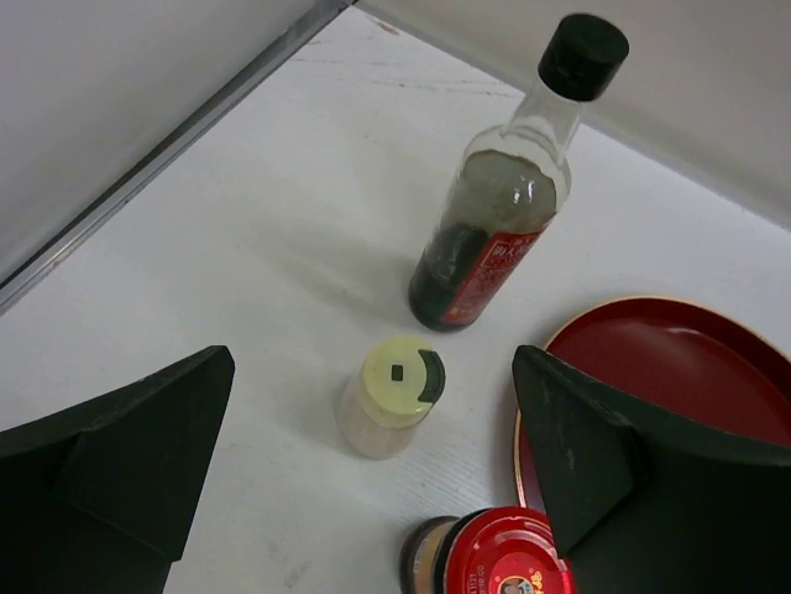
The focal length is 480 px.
The gripper needs to line up with the red-capped jar near [501, 564]; what side-to-side move does that take in cm? Tell me briefly.
Something like 5.5 cm to the right.
The gripper needs to line up with the tall black-capped dark sauce bottle near [494, 222]; what side-to-side move does that take in cm? Tell me briefly.
Something like 6.4 cm to the right.
The gripper needs to line up with the cream-capped shaker near [389, 397]; what side-to-side move does that take in cm? Tell me briefly.
Something like 0.7 cm to the right.
From the fingertips, how far forward (along the gripper axis) is the tall black-capped dark sauce bottle near [494, 222] in cm? Tell me briefly.
It's 12.0 cm.
How far forward, along the gripper's axis, is the cream-capped shaker near [389, 397] from the tips of the jaws in cm? Tell me briefly.
4.5 cm forward.
Range to the red-capped jar near [501, 564] in cm? Tell me briefly.
Somewhere near 20.8 cm.
